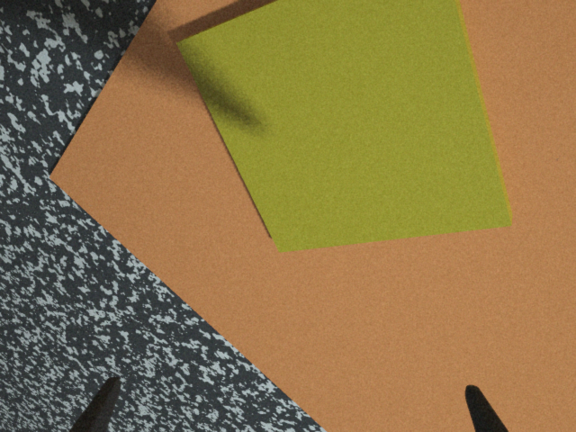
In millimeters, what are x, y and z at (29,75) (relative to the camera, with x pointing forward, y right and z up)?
(267, -134, 73)

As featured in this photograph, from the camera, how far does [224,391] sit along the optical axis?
36.7 centimetres

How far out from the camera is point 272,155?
0.733 ft

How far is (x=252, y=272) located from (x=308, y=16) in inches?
5.66

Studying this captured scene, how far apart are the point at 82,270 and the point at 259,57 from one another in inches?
8.70

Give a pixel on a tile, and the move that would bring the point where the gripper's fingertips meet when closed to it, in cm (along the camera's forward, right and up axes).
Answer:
[353, 119], offset (6.8, 2.4, 8.0)

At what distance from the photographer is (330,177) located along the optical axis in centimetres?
21.8

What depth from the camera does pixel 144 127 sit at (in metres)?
0.253

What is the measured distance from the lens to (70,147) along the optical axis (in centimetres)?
28.1

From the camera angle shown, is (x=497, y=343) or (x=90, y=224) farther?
(x=90, y=224)

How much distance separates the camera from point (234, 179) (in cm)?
25.0

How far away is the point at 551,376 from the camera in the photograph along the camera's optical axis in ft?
0.798

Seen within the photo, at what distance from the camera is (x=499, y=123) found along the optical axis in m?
0.187

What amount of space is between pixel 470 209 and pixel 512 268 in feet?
0.126

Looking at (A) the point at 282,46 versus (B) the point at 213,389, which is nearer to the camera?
(A) the point at 282,46

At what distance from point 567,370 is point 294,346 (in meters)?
0.141

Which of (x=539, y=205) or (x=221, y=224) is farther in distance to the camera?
(x=221, y=224)

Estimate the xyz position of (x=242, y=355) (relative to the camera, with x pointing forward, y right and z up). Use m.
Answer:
(0.335, -0.029, -0.091)
